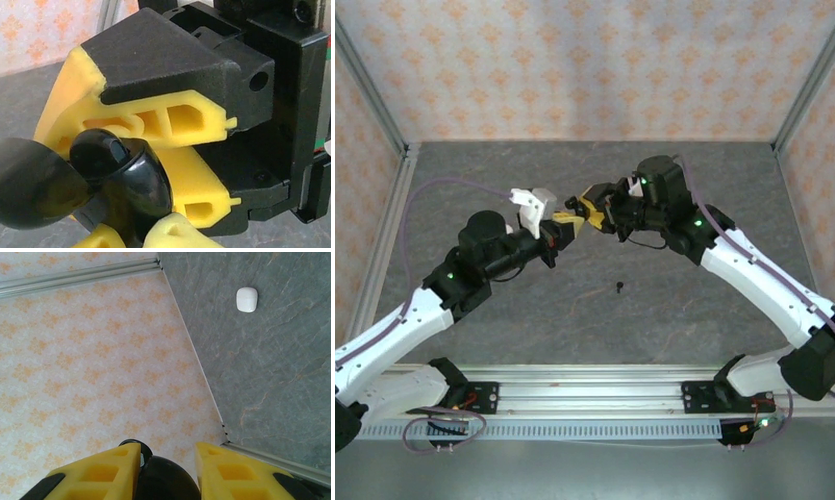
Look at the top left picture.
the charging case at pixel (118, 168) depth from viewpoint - 8.2 centimeters
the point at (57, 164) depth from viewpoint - 7.7 centimeters
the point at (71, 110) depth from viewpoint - 9.4 centimeters
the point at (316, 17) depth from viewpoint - 9.5 centimeters
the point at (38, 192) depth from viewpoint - 7.5 centimeters
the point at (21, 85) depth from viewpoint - 67.0 centimeters
